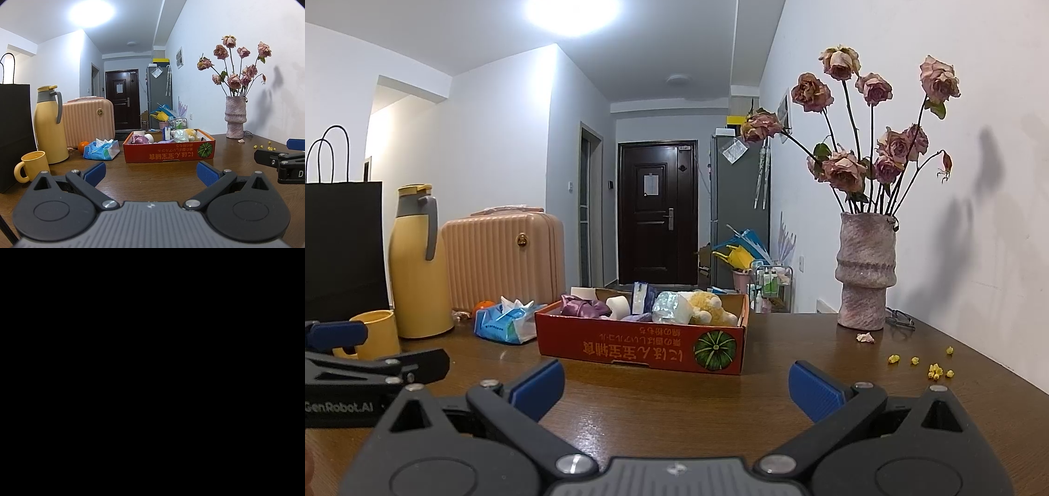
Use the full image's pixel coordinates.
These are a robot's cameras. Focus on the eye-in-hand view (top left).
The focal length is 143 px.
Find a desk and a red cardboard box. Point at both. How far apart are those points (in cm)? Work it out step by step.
Desk: at (152, 183), depth ≈ 36.0 cm
Red cardboard box: at (168, 153), depth ≈ 48.5 cm
Gap in the image plane ≈ 8.0 cm
Depth gap = 48.5 - 36.0 = 12.5 cm
Total distance = √(gap in the image plane² + depth gap²) = √(8.0² + 12.5²) = 14.8 cm
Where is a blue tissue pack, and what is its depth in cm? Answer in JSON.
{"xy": [102, 149], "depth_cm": 52.9}
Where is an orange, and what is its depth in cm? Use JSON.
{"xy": [83, 146], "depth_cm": 57.4}
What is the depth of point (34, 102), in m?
2.460
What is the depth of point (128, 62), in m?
4.645
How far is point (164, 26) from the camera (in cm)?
247.3
